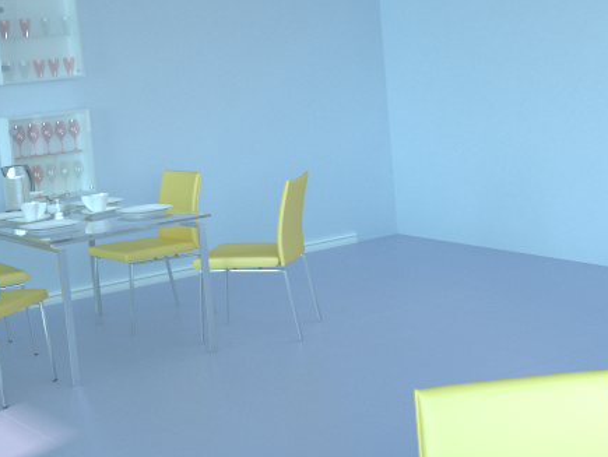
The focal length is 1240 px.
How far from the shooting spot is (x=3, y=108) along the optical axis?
6.46 metres

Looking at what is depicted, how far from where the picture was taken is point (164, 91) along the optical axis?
696cm

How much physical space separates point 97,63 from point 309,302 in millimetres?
1805

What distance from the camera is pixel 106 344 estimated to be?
564 cm

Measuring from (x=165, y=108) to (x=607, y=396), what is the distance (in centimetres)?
517

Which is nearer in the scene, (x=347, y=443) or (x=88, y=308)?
(x=347, y=443)

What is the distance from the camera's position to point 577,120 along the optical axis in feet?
21.0

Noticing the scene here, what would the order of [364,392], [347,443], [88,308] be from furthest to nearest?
[88,308] > [364,392] > [347,443]

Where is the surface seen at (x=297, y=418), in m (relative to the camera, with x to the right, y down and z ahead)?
(-0.02, 0.65, 4.30)

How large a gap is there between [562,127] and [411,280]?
1.13 meters

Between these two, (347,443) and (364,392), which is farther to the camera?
(364,392)

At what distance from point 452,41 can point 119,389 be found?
10.8ft

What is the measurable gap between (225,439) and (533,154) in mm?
3192

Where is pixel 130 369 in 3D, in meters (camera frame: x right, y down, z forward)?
(-0.71, 0.58, 5.16)

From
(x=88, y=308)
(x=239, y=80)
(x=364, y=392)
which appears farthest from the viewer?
(x=239, y=80)

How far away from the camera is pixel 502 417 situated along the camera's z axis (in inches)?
81.3

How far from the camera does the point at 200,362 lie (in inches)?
204

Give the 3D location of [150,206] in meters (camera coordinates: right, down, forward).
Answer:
(-0.69, -0.10, 5.60)

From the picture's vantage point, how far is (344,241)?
7733 millimetres

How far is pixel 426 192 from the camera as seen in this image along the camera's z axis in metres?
7.63

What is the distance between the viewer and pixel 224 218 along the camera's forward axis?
7.25 m

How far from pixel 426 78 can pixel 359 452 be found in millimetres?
3938
